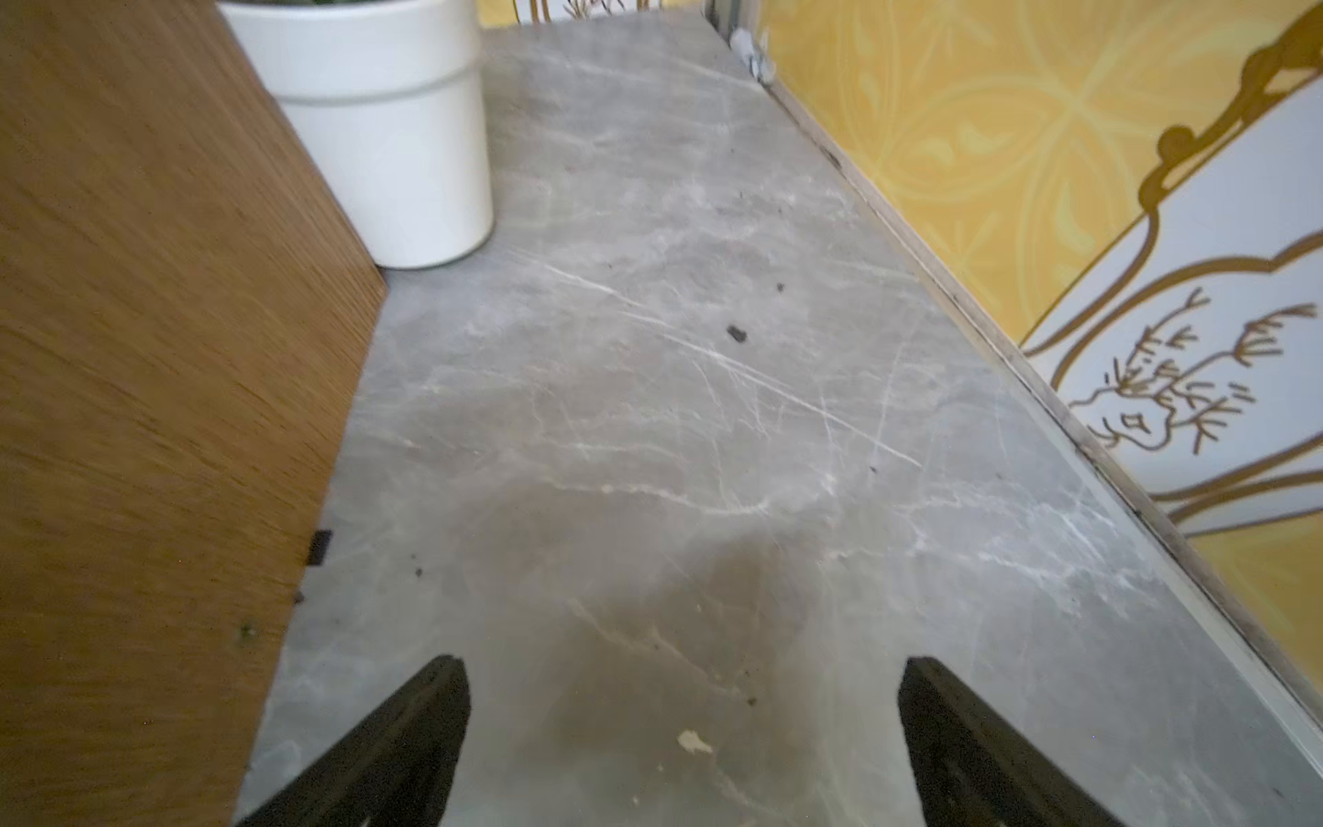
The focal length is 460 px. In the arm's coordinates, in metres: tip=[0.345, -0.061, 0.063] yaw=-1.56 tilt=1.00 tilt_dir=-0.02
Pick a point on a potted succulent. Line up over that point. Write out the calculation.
Potted succulent: at (365, 70)
Where the gripper would land: (667, 691)
Error right in the image ~ -0.103 m
Error up in the image ~ 0.157 m
Image right, in the arm's axes = (cos(yaw), sin(yaw)) = (cos(-1.56), sin(-1.56)) = (0.011, -1.000)
Image up, in the arm's axes = (-sin(yaw), cos(yaw)) = (1.000, 0.011)
Move = error right * image right + error up * image up = -0.103 * (0.011, -1.000) + 0.157 * (1.000, 0.011) = (0.156, 0.105) m
Goal = tip + move = (0.345, -0.061) + (0.156, 0.105) = (0.501, 0.044) m
Length of the move = sqrt(0.156**2 + 0.105**2) = 0.188 m
Lined up before moving (within 0.02 m)? 0.188 >= 0.02, so no
